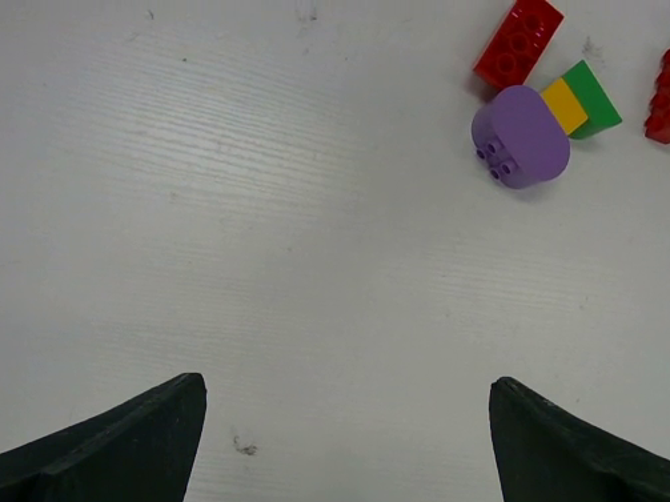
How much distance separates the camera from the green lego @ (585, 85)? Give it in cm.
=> 32.3cm
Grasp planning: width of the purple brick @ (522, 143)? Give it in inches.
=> 1.9in
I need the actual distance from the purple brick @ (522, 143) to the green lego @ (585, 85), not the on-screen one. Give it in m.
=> 0.057m
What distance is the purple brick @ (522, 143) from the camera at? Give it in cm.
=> 31.7cm
